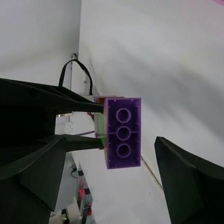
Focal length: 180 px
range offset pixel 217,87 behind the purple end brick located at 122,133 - 80mm
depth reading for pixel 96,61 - 625mm
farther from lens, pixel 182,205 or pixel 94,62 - pixel 94,62
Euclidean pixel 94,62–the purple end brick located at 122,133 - 523mm
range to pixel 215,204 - 63mm
